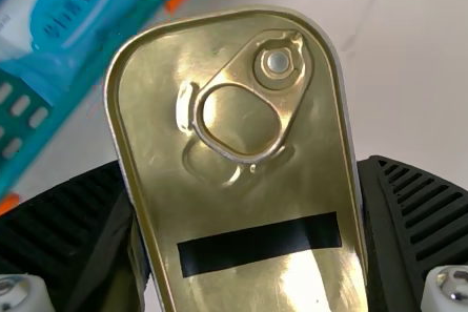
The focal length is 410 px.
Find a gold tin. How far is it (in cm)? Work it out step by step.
Pixel: (246, 188)
Edges: (140, 223), (356, 188)
Apparent size = sqrt((356 - 140)^2 + (223 - 188)^2) = 219 px
True size ≈ 5.4 cm
Depth = focal length * true size / apparent size = 410 * 5.4 / 219 = 10.1 cm
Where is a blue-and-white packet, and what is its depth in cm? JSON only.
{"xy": [66, 8], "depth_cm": 33.3}
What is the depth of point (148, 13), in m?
0.218
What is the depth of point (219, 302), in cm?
10.4
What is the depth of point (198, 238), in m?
0.102
